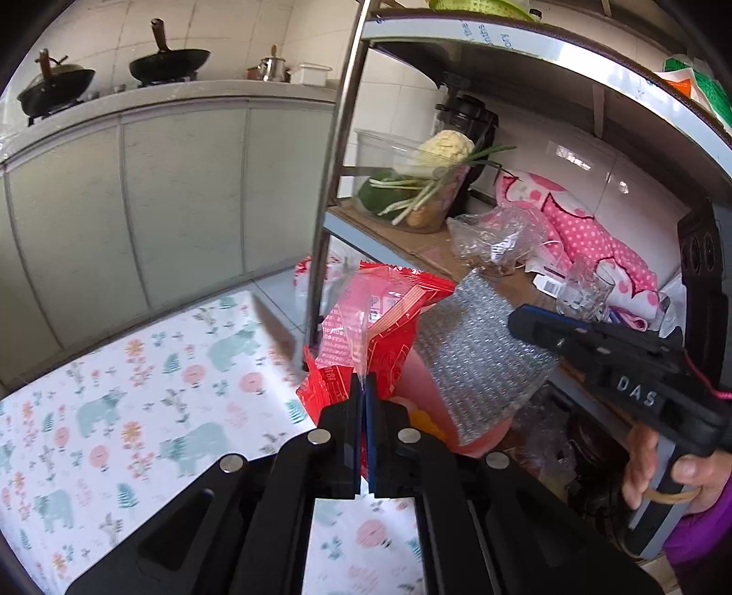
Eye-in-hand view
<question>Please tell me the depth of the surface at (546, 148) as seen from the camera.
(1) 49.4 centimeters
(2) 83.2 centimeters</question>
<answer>(1)</answer>
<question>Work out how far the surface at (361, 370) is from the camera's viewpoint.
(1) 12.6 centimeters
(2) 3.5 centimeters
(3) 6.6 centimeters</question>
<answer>(1)</answer>
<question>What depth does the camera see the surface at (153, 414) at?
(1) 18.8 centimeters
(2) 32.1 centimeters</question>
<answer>(1)</answer>
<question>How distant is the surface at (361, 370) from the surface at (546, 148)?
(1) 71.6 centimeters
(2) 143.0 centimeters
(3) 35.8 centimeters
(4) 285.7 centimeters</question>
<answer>(1)</answer>
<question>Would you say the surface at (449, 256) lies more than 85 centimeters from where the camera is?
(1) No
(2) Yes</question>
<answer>(1)</answer>
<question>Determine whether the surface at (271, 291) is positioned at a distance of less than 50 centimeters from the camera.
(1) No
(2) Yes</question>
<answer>(1)</answer>
